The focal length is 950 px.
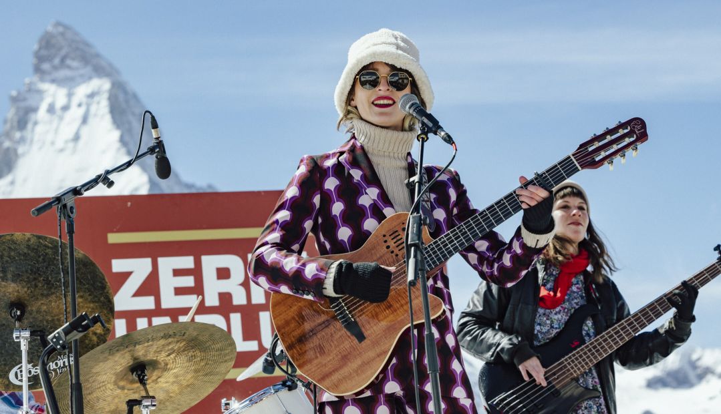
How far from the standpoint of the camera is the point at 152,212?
6027 millimetres

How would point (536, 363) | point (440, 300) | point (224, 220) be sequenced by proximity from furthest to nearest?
point (224, 220) → point (536, 363) → point (440, 300)

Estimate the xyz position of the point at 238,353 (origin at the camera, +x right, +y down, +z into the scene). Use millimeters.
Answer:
(-757, 908, 5879)

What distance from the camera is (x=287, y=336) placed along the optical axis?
3.25 m

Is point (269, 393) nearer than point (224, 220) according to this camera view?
Yes

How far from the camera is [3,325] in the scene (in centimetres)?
404

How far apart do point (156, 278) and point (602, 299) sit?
2751 millimetres

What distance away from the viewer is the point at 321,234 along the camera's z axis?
3.34 metres

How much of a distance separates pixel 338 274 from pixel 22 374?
5.82 feet

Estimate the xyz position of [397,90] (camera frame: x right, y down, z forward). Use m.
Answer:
(0.13, -0.43, 3.48)

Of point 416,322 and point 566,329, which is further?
point 566,329

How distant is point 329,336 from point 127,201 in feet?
10.2

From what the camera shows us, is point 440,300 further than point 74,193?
No

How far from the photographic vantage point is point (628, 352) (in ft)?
15.5

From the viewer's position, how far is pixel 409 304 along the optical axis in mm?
2859

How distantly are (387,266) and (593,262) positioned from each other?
1868mm

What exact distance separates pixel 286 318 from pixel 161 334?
2.61 feet

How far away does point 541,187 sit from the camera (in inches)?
128

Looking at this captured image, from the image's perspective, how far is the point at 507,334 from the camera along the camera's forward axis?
178 inches

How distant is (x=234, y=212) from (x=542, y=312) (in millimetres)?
2345

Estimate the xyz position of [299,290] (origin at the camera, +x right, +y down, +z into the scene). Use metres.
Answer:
(-0.20, 0.28, 3.14)

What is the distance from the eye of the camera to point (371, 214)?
3299mm

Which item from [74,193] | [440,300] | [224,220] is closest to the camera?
[440,300]
